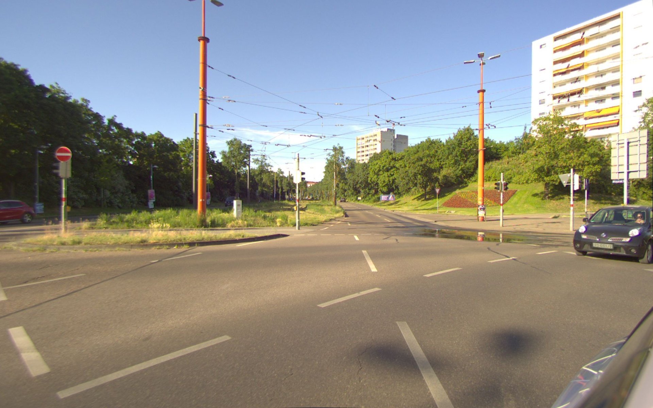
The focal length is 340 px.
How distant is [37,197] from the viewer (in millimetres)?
29732

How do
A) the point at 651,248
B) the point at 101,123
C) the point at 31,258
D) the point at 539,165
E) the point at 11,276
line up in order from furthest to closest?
the point at 101,123
the point at 539,165
the point at 651,248
the point at 31,258
the point at 11,276

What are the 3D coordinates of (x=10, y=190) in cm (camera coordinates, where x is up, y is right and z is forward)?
(81, -2842, 3079)

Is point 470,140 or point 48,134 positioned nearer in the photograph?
point 48,134

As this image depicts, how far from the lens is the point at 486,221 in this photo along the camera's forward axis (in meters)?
24.7

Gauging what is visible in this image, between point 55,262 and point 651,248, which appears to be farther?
point 651,248

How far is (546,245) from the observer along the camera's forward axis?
38.6ft

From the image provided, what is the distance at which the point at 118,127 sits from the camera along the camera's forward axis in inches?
1797

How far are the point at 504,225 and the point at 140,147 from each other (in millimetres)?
48677

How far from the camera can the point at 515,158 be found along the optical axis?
178 ft

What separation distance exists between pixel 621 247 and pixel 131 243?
44.3 feet

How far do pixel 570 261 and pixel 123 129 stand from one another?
53.5 metres

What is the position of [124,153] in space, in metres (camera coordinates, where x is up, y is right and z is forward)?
(7.54, -33.04, 56.59)

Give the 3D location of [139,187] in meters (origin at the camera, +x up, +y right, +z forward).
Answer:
(1.94, -28.22, 52.12)

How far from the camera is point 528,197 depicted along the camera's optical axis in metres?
46.0

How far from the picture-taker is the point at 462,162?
57.9 meters

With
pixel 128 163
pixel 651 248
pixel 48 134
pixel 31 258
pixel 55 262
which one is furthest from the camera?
pixel 128 163

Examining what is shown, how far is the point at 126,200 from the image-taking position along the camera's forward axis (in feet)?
148

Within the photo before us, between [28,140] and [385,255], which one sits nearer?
[385,255]

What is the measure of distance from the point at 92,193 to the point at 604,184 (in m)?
67.6

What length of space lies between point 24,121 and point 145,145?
2206 centimetres

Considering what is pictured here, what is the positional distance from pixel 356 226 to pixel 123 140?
156ft

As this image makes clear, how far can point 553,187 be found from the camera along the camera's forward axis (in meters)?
47.3
